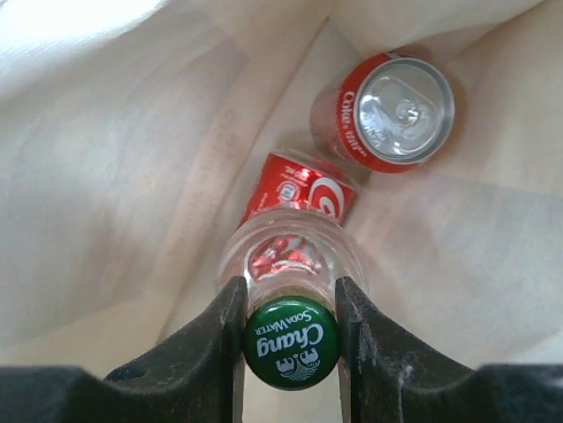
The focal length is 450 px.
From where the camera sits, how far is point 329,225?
18.3 cm

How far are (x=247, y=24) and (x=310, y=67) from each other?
12.8 cm

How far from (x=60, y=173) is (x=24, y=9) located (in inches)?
3.81

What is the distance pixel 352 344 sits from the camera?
0.088 m

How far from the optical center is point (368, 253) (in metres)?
0.303

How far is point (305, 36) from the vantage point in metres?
0.309

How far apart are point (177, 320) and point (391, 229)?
172 millimetres

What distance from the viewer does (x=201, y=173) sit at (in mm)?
301

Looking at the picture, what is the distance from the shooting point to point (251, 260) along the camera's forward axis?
159 millimetres

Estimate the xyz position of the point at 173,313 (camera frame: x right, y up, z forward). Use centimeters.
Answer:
(-8.2, -7.8, 34.2)

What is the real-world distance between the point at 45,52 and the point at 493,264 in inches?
7.18

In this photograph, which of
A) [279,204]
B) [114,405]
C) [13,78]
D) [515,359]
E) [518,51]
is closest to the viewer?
[114,405]

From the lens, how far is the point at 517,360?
0.506 feet

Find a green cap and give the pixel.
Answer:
(289, 343)

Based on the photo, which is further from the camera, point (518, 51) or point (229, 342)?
point (518, 51)

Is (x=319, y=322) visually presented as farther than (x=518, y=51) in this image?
No

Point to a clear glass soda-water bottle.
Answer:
[291,256]

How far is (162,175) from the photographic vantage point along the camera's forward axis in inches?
10.48

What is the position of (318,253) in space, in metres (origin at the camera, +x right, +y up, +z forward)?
(0.013, -0.015, 0.160)
